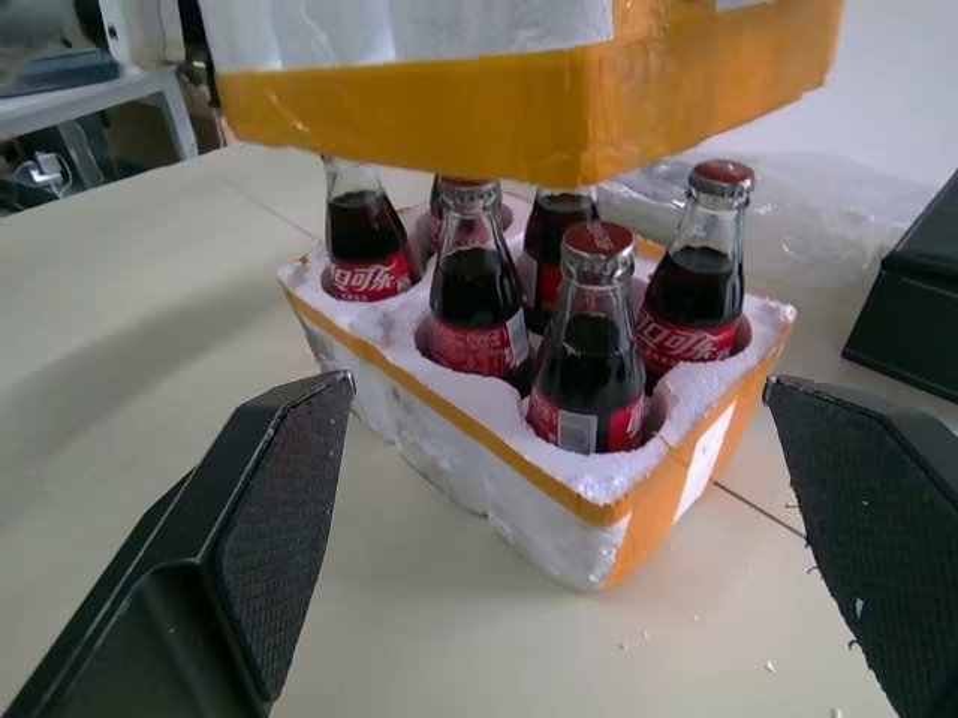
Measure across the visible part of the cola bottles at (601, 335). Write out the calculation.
True size ≈ 9.5 cm
Edge pixels: (580, 452), (622, 228)
Apparent size = sqrt((622 - 580)^2 + (452 - 228)^2) = 228 px
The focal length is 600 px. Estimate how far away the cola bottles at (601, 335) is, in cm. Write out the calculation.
Distance = focal length * true size / apparent size = 600 * 9.5 / 228 = 25.0 cm
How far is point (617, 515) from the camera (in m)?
0.24
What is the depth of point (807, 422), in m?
0.09
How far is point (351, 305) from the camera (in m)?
0.34
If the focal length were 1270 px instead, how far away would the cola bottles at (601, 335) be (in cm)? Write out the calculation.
Distance = focal length * true size / apparent size = 1270 * 9.5 / 228 = 52.9 cm
